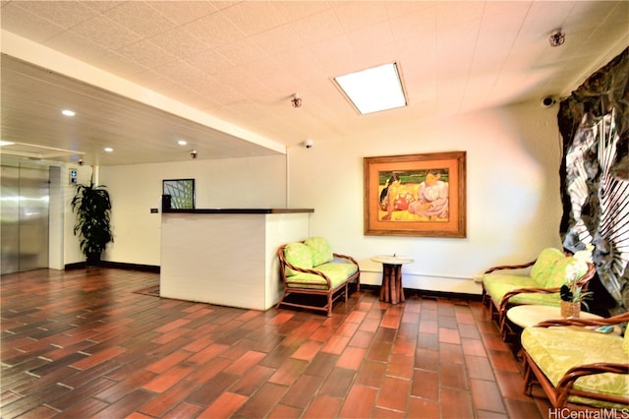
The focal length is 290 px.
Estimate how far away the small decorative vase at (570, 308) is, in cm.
233.3
